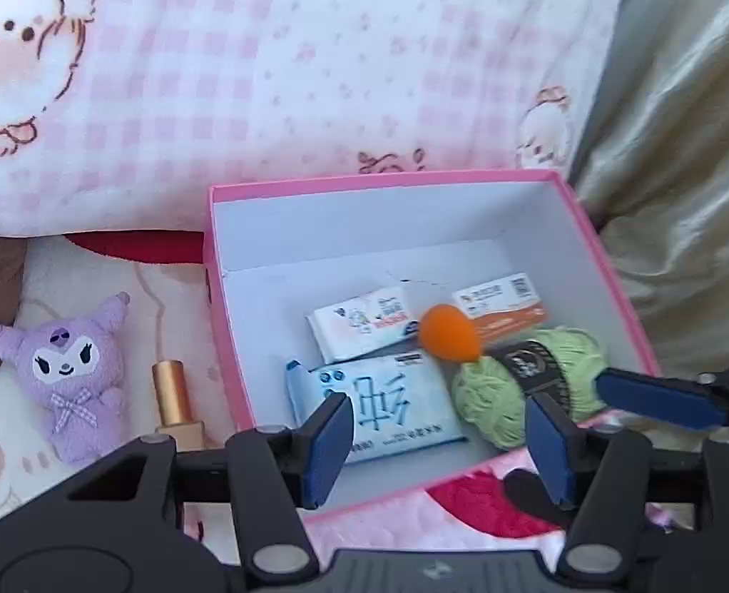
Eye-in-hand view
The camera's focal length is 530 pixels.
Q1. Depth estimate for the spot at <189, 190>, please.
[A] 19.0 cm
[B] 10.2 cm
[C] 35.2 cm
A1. C

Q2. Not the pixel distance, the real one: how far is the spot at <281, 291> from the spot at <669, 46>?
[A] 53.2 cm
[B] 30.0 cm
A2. A

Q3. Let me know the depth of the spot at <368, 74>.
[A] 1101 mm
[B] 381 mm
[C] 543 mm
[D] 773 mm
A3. B

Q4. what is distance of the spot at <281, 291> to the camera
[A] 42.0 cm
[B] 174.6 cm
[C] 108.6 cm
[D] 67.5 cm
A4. A

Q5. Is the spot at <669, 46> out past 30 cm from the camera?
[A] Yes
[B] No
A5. A

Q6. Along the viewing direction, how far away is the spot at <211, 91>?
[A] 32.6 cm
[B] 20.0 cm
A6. A

